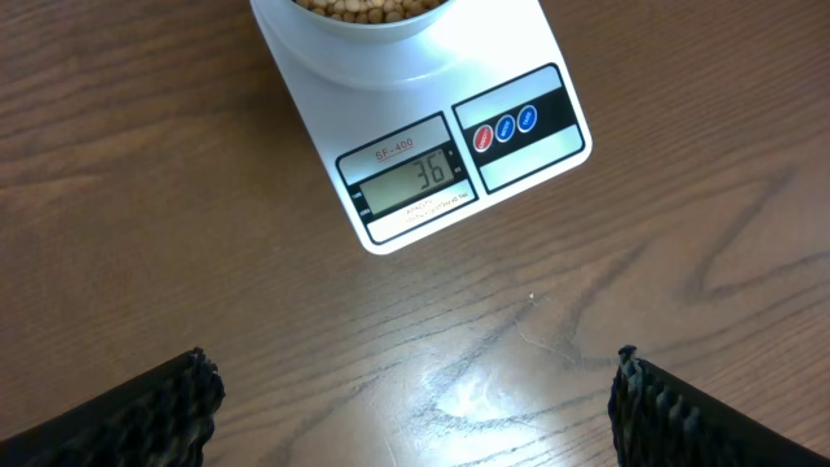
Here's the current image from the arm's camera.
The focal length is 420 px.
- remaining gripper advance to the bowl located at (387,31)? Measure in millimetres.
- Still 132 millimetres.
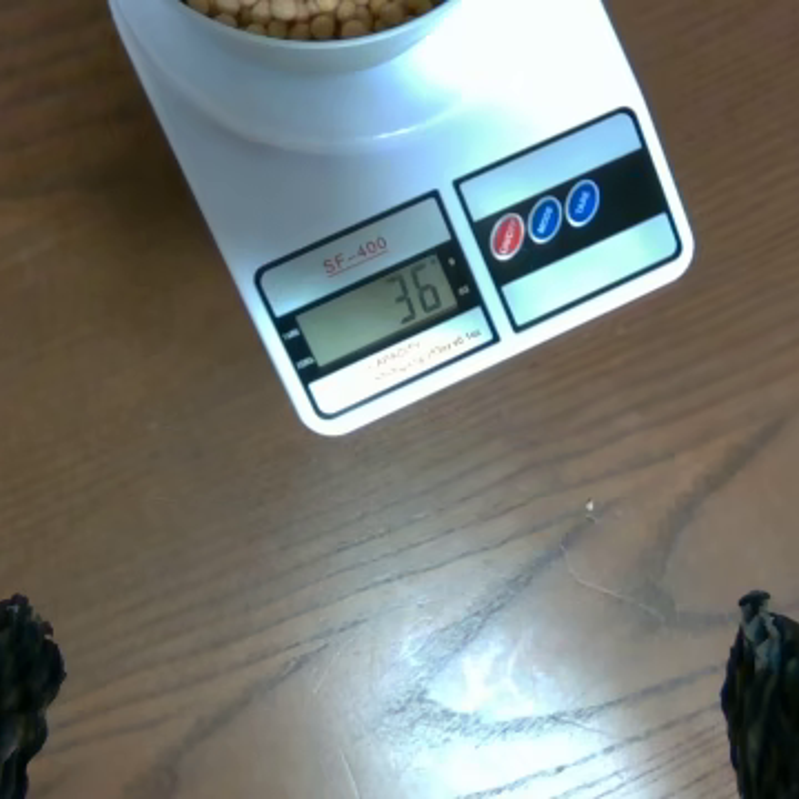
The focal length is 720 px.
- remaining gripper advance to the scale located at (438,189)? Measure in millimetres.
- Still 174 millimetres.
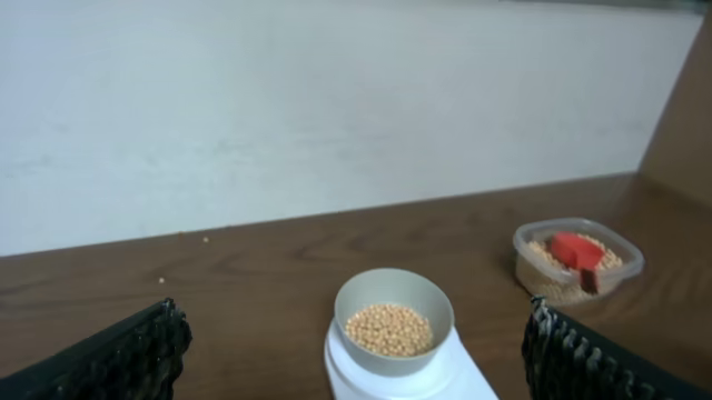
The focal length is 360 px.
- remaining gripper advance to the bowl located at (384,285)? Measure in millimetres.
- Still 259 millimetres.
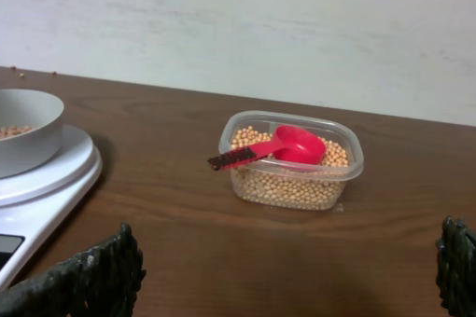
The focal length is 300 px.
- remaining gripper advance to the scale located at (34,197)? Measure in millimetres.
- Still 160 millimetres.
